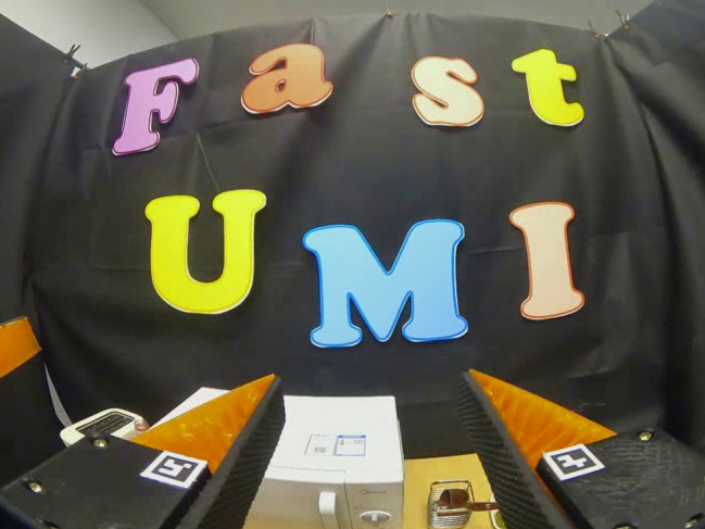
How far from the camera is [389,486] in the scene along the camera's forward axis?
0.362 meters

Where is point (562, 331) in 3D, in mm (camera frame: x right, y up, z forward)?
(488, -192, 702)

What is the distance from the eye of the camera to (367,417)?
56.1cm

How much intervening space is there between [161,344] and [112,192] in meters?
0.445

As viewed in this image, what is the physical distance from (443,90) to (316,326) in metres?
0.688

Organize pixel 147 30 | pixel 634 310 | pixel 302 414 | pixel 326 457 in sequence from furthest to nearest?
pixel 147 30
pixel 634 310
pixel 302 414
pixel 326 457

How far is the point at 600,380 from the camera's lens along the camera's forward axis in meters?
0.668

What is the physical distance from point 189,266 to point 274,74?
0.548 meters

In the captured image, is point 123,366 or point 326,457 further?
point 123,366

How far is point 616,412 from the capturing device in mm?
641

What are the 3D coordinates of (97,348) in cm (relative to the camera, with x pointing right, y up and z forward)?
(-66.7, -26.7, 71.0)

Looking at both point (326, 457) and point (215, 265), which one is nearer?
point (326, 457)

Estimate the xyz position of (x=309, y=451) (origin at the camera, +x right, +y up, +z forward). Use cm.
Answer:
(-6.7, -31.9, 45.1)

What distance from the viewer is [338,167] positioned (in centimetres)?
71.7

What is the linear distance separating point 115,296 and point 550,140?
116.4 cm

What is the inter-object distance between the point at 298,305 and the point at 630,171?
3.002ft

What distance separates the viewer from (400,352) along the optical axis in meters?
0.733

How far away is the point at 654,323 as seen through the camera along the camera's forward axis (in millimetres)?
622

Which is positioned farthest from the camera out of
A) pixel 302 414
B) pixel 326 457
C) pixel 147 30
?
pixel 147 30

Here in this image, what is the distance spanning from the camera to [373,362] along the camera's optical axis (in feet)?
2.399

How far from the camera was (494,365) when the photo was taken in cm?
71.8

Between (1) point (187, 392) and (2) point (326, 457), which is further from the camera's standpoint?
(1) point (187, 392)

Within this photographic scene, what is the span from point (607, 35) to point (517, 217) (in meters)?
0.823
